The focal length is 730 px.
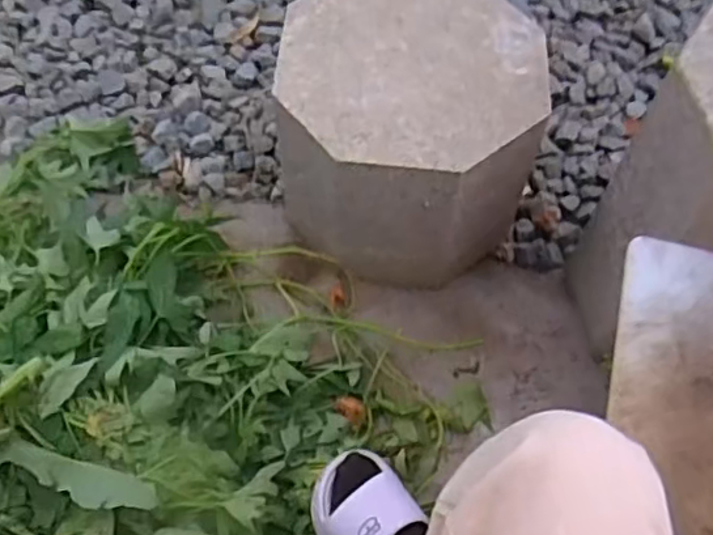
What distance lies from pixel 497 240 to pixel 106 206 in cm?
50.0

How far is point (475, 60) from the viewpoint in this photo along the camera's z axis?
77.9cm

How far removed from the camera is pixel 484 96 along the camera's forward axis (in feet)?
2.467

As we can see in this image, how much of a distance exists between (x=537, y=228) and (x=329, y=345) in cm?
32.2

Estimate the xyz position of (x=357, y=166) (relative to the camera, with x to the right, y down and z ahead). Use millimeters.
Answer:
(1, -99, 719)

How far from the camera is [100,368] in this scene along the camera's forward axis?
0.730 meters

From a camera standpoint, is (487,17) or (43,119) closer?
(487,17)

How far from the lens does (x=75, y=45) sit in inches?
44.29

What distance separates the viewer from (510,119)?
73.3 centimetres

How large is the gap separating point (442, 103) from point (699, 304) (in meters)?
0.322

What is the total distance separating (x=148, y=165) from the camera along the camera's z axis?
102.1 centimetres

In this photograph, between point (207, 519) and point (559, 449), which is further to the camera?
point (207, 519)

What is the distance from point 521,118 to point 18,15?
0.853m

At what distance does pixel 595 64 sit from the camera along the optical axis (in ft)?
3.600

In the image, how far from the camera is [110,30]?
1.138 meters

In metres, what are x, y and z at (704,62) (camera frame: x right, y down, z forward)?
(0.288, -0.170, 0.605)

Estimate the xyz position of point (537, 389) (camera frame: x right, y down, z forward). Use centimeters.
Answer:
(21.0, 14.1, 84.7)

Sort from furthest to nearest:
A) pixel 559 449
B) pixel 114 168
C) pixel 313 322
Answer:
pixel 114 168, pixel 313 322, pixel 559 449

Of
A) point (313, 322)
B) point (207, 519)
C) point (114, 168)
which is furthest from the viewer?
point (114, 168)

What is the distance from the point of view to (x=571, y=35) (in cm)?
112.4

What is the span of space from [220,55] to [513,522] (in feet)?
3.011

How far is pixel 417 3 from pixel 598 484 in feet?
2.007

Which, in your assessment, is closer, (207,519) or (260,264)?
(207,519)
